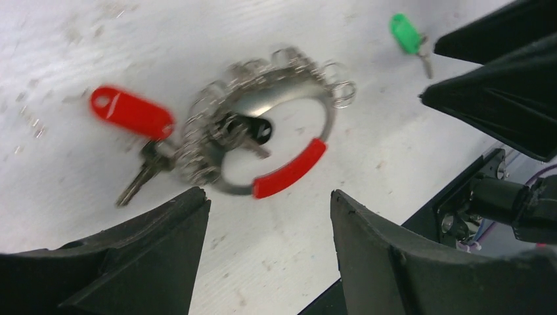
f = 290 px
If a robot sorting these two by position mixed up its rule and ordered them right-to-left instead of left-to-right, which comes first, the green plastic-capped key seen at x=406, y=35 or the red key seen at x=124, y=109?

the green plastic-capped key

If a scanner bar swept this photo starting at its right side, which would it pass over later, the red key seen at x=124, y=109 or the green plastic-capped key seen at x=406, y=35?

the red key

Using the usual image convention with the origin at the top-left corner, which has a greater row index: the green plastic-capped key seen at x=406, y=35 or the red key seen at x=124, y=109?

the red key

